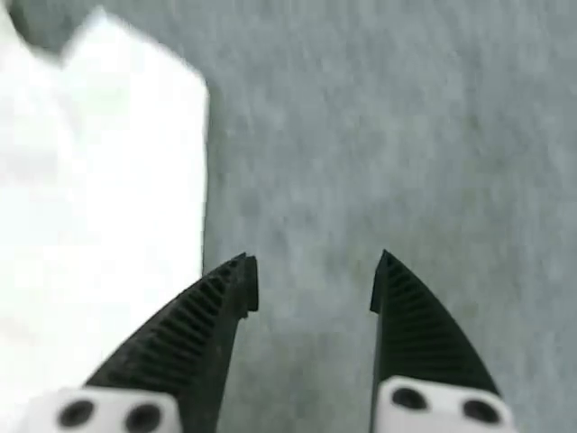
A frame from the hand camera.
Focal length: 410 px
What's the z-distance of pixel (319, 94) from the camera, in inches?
About 7.6 inches from the camera.
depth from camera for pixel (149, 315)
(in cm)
21.0 centimeters, roughly.
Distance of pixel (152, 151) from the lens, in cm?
It's about 18.8 centimeters away.
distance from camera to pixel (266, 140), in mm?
Roughly 196 millimeters.
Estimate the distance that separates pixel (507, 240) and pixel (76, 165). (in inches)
Estimated: 9.1 inches.
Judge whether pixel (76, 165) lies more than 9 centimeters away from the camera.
yes
